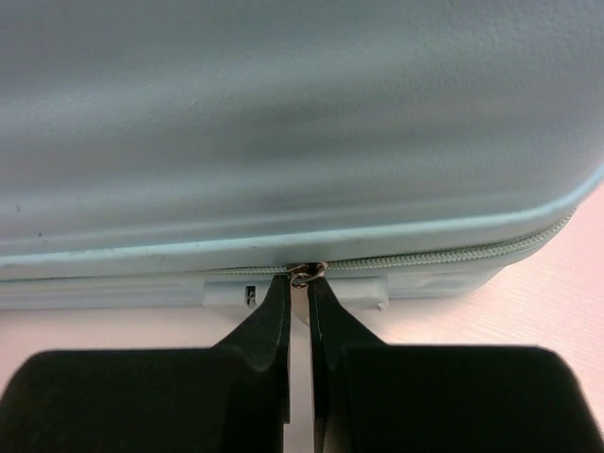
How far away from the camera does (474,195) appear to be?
10.0 centimetres

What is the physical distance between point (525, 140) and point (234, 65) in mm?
65

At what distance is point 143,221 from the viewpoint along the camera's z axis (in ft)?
0.367

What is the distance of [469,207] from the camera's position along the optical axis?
0.104 m

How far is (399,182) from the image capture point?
9.6 centimetres

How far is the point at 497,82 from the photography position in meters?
0.070

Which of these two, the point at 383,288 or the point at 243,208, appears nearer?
the point at 243,208

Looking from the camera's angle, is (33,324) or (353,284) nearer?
(353,284)

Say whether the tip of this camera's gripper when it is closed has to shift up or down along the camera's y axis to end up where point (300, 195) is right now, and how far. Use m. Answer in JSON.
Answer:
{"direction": "up", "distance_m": 0.031}

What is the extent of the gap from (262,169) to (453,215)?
0.057 meters

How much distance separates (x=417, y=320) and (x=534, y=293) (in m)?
0.073

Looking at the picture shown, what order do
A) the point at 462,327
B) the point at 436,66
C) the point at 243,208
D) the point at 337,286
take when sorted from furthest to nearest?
the point at 462,327
the point at 337,286
the point at 243,208
the point at 436,66

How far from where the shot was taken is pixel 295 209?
0.106 metres

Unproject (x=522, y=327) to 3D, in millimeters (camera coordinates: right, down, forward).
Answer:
(128, 58, 221)

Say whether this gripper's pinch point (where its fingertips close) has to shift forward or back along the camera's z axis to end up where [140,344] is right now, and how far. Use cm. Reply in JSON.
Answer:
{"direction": "forward", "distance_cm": 11.0}

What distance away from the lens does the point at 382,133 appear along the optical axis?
0.081 metres

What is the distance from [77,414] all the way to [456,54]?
74 millimetres

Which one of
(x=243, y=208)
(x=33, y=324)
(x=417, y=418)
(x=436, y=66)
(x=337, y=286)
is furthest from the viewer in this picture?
(x=33, y=324)

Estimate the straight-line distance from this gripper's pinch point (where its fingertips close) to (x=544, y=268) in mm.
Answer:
172

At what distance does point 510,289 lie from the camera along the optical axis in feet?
0.757

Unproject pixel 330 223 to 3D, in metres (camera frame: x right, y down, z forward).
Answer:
(0.007, -0.002, 0.112)

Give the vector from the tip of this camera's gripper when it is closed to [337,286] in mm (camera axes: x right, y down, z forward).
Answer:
(15, 2, 9)

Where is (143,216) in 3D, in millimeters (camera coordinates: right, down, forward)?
(-49, -4, 109)

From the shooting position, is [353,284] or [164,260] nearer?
[164,260]

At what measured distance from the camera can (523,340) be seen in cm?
21.8

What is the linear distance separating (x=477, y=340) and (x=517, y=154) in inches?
6.64
